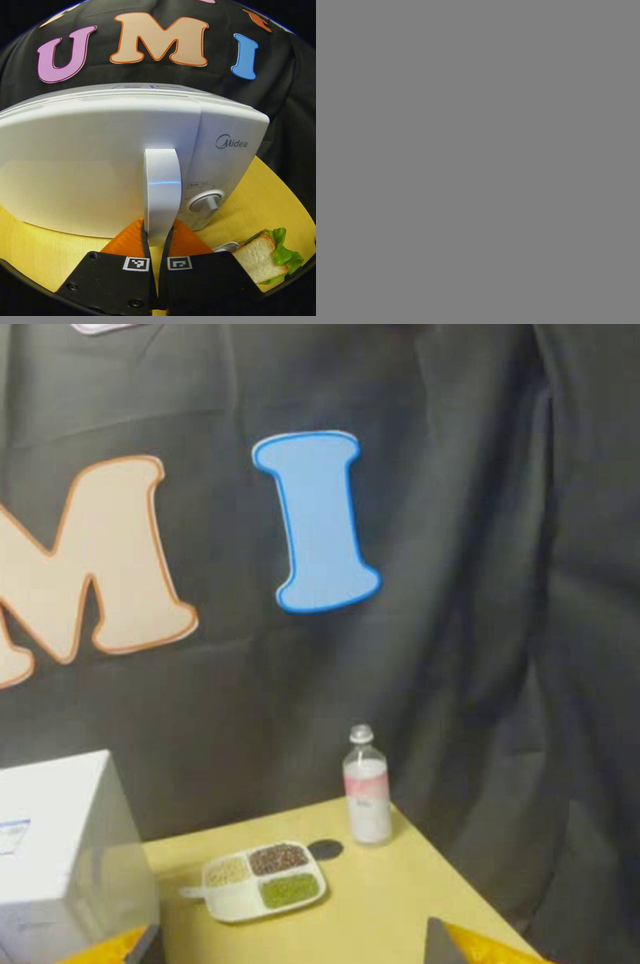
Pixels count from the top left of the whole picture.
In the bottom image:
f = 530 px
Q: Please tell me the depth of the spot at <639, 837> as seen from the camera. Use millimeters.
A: 678 mm or so.
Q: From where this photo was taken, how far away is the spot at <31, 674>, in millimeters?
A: That's 670 mm.
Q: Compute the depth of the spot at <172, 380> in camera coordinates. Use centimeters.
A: That's 65.9 cm.
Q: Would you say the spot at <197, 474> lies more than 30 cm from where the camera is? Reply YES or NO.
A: YES
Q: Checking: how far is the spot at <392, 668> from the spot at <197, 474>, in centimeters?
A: About 45.0 cm apart.
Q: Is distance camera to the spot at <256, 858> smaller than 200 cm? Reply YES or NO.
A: YES
